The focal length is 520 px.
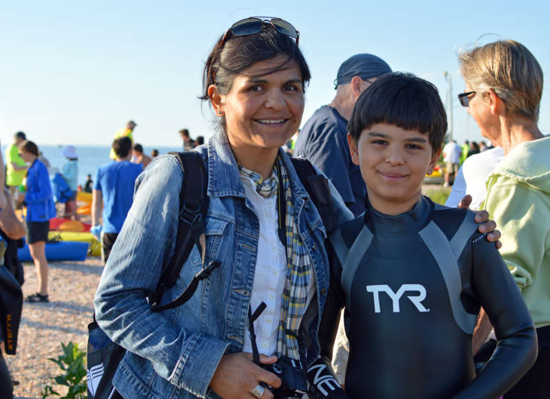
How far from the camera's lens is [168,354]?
1.68 metres

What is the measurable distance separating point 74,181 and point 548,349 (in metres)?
15.0

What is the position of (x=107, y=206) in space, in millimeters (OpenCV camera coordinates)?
(-2236, 96, 6938)

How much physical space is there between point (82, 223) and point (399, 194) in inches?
481

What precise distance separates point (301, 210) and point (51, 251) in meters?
9.50

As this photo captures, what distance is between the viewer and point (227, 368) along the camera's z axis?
1.72 metres

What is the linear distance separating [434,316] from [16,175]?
42.8ft

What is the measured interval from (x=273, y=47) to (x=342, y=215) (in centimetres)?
77

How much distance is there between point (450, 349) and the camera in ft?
5.79

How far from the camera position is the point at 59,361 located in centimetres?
388

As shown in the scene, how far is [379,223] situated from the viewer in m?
1.95

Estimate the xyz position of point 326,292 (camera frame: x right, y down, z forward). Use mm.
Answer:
(196, 354, 1987)

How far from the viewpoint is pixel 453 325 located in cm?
177

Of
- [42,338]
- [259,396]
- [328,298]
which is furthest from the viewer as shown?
[42,338]

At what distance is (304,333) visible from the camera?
6.33 ft

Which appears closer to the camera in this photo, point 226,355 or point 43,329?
point 226,355

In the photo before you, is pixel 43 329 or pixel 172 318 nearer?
pixel 172 318

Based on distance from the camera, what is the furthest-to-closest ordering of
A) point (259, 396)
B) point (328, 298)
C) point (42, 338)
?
point (42, 338), point (328, 298), point (259, 396)

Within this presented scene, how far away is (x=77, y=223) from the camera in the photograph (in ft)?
41.0

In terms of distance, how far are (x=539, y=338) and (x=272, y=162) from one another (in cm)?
132

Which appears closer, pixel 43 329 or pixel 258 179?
pixel 258 179

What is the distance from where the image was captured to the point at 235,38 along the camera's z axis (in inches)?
77.8

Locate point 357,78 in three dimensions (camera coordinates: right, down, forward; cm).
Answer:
(60, -88, 379)
